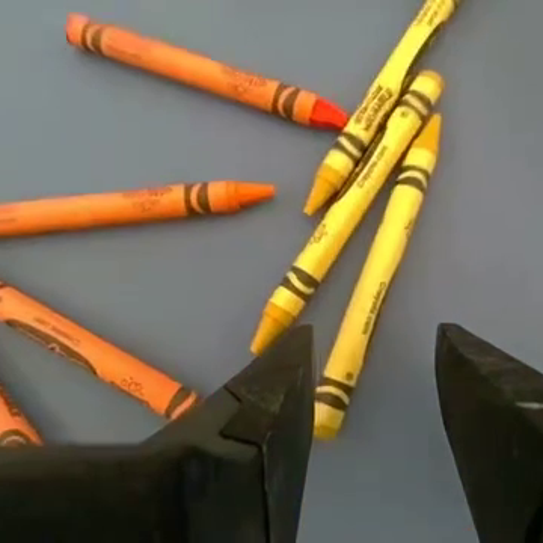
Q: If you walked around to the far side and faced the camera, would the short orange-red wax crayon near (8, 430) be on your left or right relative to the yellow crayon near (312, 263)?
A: right
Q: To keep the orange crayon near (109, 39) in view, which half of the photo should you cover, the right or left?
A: right
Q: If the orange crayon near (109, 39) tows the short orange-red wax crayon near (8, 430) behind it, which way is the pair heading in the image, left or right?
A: right
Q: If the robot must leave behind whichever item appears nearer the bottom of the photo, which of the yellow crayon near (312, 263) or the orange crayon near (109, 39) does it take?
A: the orange crayon
